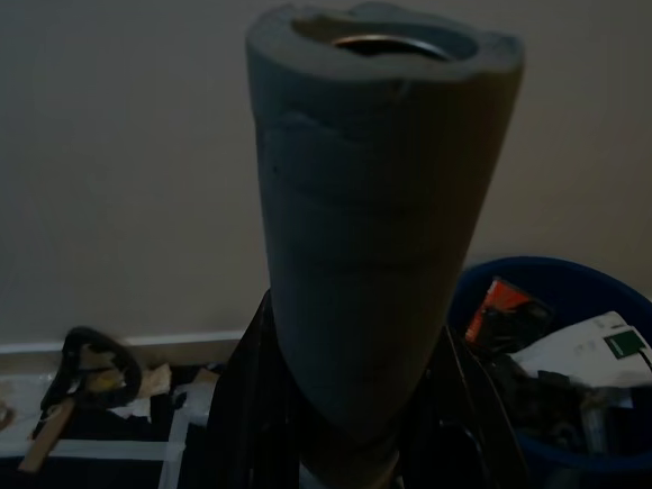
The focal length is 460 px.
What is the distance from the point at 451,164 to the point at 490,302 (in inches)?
23.24

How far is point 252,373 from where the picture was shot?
0.212 ft

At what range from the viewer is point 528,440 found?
0.44 metres

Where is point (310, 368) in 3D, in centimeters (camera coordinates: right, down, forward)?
(-0.2, 1.7, 6.3)

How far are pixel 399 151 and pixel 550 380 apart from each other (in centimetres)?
52.3

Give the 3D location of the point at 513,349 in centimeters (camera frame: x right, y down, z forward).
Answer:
(24.7, 13.8, 60.3)

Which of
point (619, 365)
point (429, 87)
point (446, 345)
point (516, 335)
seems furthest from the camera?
point (516, 335)

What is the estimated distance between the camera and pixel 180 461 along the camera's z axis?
719 mm

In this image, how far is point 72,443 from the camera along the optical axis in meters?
0.76

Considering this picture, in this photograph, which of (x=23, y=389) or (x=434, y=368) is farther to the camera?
(x=23, y=389)

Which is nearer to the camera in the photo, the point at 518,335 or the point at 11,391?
the point at 518,335

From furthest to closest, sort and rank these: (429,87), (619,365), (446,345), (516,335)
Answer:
(516,335)
(619,365)
(446,345)
(429,87)

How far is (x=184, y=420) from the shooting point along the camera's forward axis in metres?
0.76

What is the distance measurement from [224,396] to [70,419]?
891 mm

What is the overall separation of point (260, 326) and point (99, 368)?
2.826 ft

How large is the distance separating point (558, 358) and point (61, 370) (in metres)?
0.79

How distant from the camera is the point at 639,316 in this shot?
1.802ft

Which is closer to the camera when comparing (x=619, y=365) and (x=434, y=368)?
(x=434, y=368)

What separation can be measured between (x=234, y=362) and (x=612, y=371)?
564 millimetres

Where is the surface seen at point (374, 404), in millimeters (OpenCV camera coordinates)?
(7, 23, 66)

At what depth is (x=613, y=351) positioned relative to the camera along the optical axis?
1.690 ft

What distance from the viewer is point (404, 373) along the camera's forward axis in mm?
64

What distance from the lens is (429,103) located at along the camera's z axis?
0.168ft
